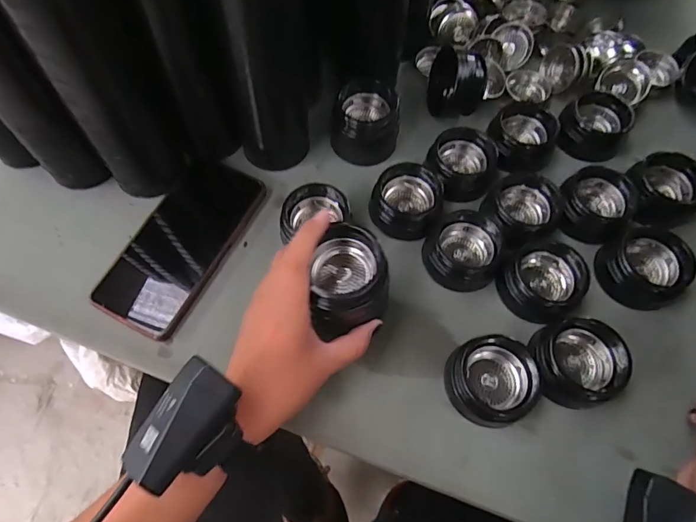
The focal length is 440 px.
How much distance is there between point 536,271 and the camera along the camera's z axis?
37.7cm

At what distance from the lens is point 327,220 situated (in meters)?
0.281

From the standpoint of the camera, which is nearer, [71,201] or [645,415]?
[645,415]

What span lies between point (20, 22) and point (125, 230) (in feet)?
0.561

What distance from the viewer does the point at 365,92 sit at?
1.322ft

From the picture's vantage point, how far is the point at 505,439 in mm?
332

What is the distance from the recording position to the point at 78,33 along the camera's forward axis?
0.923 feet

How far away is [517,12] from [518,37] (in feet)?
0.142

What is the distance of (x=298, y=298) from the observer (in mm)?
280

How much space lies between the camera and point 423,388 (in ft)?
1.120

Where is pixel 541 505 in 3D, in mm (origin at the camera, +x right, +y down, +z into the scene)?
(132, 168, 311)

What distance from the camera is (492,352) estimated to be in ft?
1.082

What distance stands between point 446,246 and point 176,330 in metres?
0.238

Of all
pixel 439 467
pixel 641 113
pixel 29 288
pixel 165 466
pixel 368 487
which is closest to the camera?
pixel 165 466

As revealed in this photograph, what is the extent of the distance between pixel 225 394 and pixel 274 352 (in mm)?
40

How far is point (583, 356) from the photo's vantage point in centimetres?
34.4

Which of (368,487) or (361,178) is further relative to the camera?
(368,487)

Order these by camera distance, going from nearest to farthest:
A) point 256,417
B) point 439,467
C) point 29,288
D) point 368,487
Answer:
point 256,417 → point 439,467 → point 29,288 → point 368,487

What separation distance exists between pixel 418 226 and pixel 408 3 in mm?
200

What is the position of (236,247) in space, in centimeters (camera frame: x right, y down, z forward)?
(-9.9, -1.1, 38.5)

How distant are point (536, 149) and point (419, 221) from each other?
132mm

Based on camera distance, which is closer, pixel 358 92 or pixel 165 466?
pixel 165 466

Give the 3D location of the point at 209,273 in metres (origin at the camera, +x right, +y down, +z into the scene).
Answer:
(-0.118, 0.011, 0.370)
